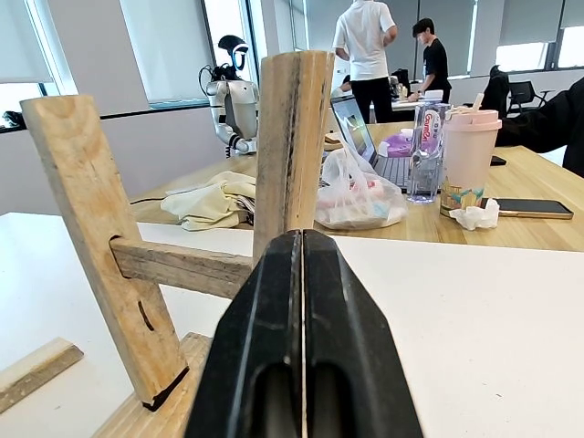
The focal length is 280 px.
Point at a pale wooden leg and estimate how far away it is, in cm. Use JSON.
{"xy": [297, 78], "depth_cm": 10.8}
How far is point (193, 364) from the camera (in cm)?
24.3
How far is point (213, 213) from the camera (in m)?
0.525
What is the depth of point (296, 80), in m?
0.108
